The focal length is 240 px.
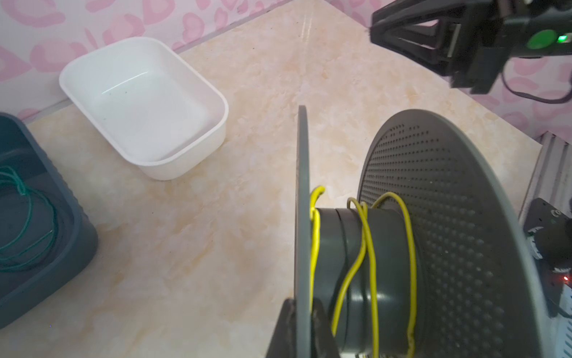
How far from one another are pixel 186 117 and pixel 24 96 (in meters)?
0.249

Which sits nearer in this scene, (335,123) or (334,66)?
(335,123)

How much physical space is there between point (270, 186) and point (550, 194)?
0.556 m

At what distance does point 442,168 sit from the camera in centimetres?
9.8

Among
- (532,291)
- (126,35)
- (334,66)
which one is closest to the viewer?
(532,291)

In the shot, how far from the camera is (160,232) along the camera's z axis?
1.169 feet

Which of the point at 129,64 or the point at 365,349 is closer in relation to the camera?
the point at 365,349

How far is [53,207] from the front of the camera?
0.355 meters

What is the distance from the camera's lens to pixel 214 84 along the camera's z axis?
495 millimetres

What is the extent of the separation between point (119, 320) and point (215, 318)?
11.1 cm

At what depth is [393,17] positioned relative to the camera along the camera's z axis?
20.5cm

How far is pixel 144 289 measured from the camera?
1.060 ft

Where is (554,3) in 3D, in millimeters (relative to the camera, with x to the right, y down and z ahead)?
(185, -113, 153)

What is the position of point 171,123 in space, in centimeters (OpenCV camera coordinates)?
(-19.9, -9.1, 44.0)

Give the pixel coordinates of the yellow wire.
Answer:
(371, 257)

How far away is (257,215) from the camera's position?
1.247 ft

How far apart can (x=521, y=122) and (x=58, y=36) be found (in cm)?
96.8

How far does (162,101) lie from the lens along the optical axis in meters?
0.460
